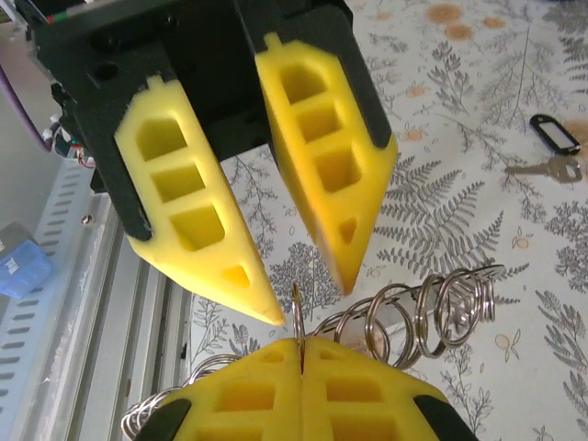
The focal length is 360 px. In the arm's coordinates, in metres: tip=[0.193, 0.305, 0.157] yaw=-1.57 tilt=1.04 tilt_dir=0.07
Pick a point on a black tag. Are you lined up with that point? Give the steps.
Black tag: at (556, 133)
Going straight down, the gripper lands at: (329, 414)
Error right in the image ≈ 0.199 m
Error up in the image ≈ 0.196 m
Image right, in the arm's axes = (cos(yaw), sin(yaw)) = (cos(-1.57), sin(-1.57)) = (0.001, -1.000)
Image up, in the arm's axes = (-sin(yaw), cos(yaw)) = (1.000, 0.001)
Move = error right · image right + error up · image up = 0.199 · (0.001, -1.000) + 0.196 · (1.000, 0.001) = (0.196, -0.199) m
Goal = tip + move = (0.193, 0.305) + (0.196, -0.199) = (0.389, 0.106) m
Length of the move = √(0.196² + (-0.199)²) = 0.279 m
Lined up (within 0.02 m)? 0.279 ≥ 0.02, so no
